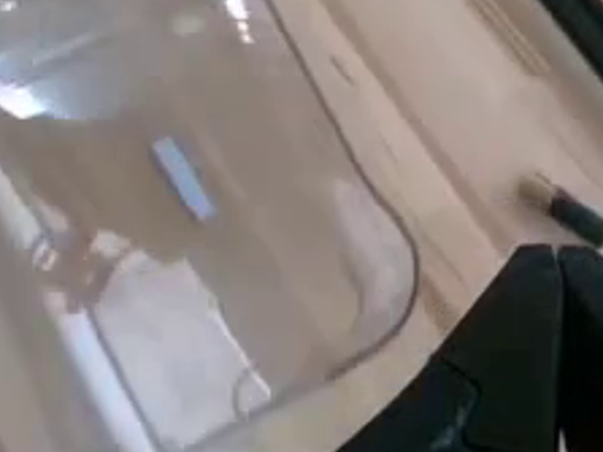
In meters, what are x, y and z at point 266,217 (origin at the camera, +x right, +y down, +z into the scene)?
(-0.015, -0.004, 0.422)

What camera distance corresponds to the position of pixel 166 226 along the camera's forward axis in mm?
424

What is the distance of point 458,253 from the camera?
0.41 m

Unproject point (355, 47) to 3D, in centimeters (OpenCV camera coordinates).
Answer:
(2.7, -8.9, 43.8)

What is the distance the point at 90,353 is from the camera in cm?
41.3

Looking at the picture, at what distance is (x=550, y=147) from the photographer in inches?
16.54

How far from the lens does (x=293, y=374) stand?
40.5cm

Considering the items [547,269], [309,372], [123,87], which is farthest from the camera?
[123,87]

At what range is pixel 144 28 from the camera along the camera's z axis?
44.7cm

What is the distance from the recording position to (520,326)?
0.263ft

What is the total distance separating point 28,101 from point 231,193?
4.14 inches

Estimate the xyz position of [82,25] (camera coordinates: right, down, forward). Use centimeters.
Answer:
(-10.4, -9.8, 44.9)

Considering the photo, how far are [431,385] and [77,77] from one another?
39.9 centimetres

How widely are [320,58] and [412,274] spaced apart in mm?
117

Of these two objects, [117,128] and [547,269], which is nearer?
[547,269]

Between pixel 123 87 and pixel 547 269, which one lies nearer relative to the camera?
pixel 547 269

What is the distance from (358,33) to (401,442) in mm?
394

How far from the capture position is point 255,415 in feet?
1.32

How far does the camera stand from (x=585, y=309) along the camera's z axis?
84 millimetres

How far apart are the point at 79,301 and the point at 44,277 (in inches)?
0.76

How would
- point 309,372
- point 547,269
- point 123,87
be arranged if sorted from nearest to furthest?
1. point 547,269
2. point 309,372
3. point 123,87

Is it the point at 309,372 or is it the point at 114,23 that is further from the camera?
the point at 114,23

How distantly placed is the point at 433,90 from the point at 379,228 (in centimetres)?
7.5
